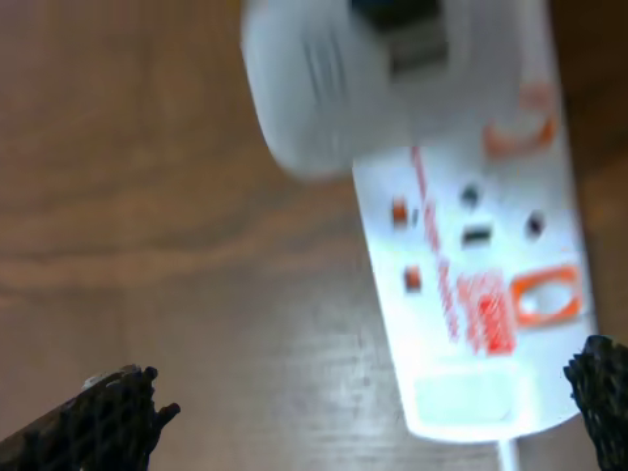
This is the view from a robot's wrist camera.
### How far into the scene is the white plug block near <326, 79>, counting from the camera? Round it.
0.10 m

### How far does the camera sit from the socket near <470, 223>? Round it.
0.13 m

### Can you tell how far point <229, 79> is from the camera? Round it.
0.18 m

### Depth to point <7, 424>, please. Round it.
0.26 m

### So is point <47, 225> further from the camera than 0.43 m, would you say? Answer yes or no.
No

